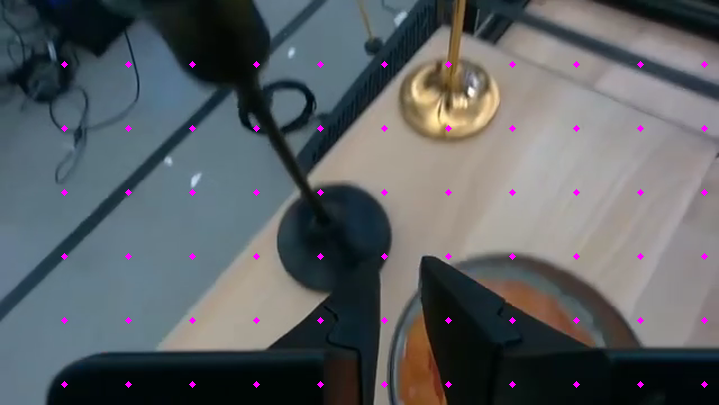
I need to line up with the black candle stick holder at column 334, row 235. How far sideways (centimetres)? 2.6 cm left
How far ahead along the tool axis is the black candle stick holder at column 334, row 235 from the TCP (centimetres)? approx. 8.5 cm
